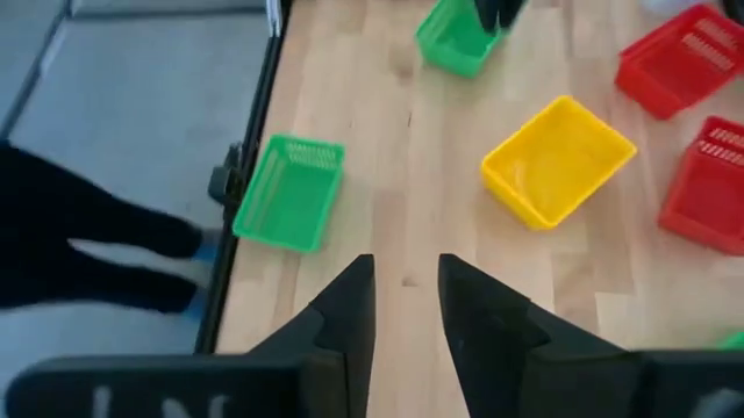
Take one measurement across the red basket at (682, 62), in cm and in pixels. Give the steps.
Physical size ≈ 11.8 cm
Opposite edges: (661, 27), (705, 95)
Size in pixels = sqrt((705 - 661)^2 + (95 - 27)^2) = 81 px
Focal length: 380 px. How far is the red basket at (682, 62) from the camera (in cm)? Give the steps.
Depth = focal length * physical size / size in pixels = 380 * 11.8 / 81 = 55.4 cm
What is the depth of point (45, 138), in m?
1.723
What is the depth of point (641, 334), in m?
0.440
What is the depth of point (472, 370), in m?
0.079
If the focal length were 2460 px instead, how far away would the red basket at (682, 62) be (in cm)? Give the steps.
Depth = focal length * physical size / size in pixels = 2460 * 11.8 / 81 = 358.4 cm
